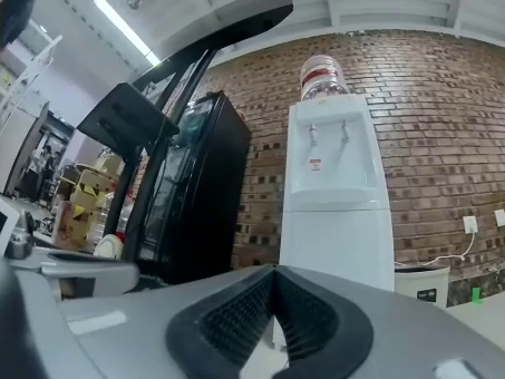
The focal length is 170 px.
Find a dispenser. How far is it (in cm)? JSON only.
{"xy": [338, 204], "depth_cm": 43.0}
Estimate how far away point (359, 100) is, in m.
0.541
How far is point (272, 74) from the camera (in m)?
1.413
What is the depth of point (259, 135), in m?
1.156
